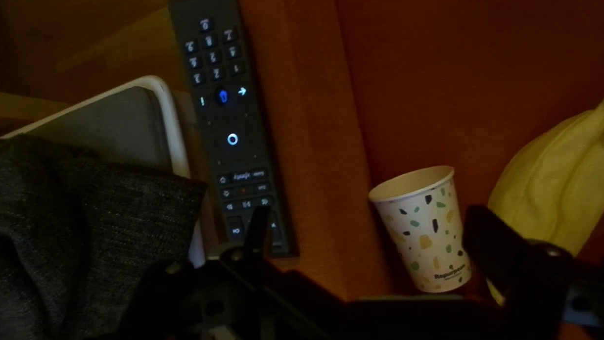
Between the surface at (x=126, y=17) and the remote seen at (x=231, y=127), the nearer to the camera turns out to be the remote seen at (x=231, y=127).
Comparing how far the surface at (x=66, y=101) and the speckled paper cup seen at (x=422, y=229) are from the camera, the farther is the surface at (x=66, y=101).
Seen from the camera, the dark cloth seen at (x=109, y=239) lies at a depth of 17.8 inches.
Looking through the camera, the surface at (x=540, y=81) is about 14.3 inches away.
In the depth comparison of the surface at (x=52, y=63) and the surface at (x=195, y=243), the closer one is the surface at (x=195, y=243).
